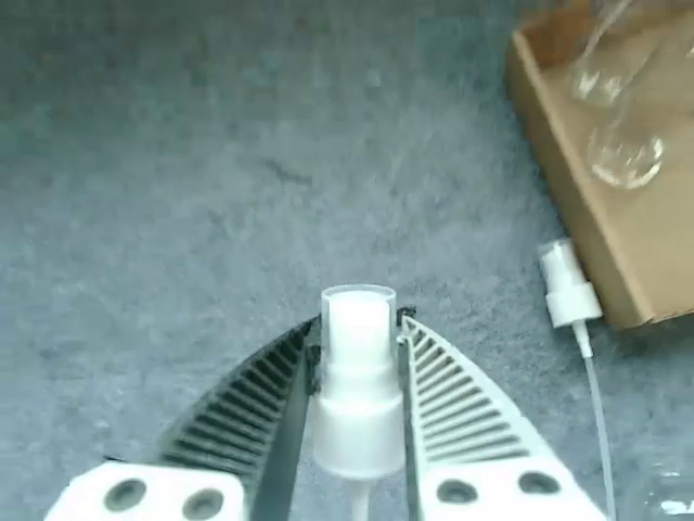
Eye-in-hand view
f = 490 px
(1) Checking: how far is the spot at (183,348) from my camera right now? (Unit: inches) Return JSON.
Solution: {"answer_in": 11.0}
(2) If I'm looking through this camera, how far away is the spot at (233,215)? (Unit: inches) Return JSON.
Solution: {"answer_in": 11.4}
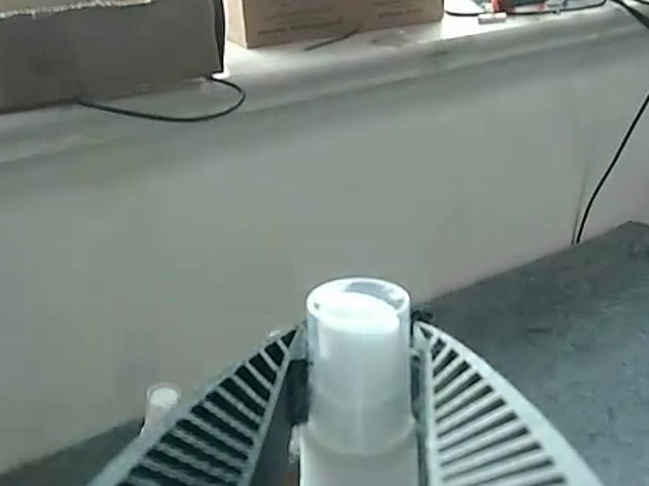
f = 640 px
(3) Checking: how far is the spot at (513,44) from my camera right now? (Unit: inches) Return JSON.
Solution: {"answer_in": 21.7}
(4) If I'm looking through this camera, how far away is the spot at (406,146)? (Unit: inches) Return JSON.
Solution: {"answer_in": 22.0}
